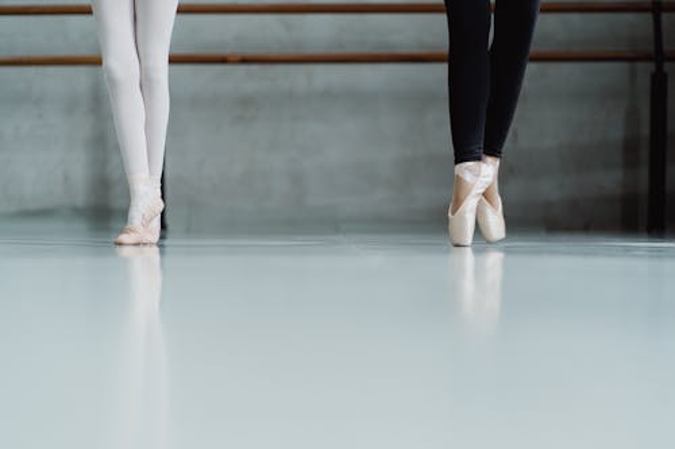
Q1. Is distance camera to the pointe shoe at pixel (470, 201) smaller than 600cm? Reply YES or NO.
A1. YES.

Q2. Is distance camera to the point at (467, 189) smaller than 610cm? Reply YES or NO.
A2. YES.

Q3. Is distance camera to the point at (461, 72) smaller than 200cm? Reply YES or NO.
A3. NO.

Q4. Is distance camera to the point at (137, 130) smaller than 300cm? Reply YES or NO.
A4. NO.

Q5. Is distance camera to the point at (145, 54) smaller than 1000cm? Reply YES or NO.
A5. YES.

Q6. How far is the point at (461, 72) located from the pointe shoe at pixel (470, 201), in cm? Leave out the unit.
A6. 32.5

